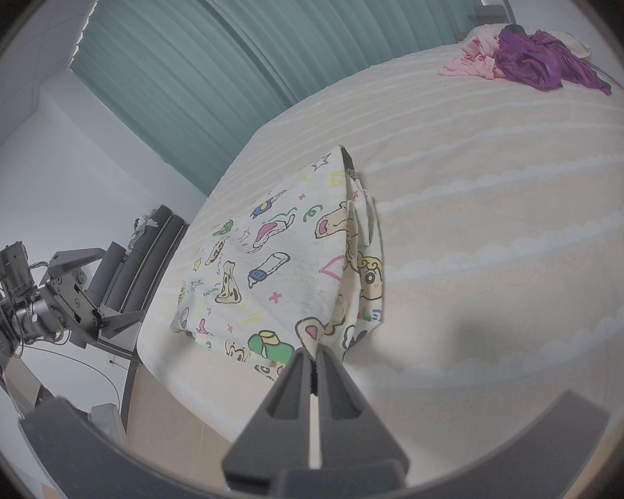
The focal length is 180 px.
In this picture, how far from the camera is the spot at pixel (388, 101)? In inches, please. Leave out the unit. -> 13.0
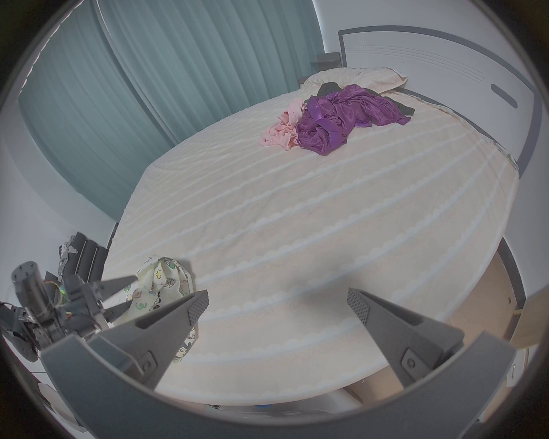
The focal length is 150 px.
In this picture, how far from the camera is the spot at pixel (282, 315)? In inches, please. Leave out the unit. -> 8.1
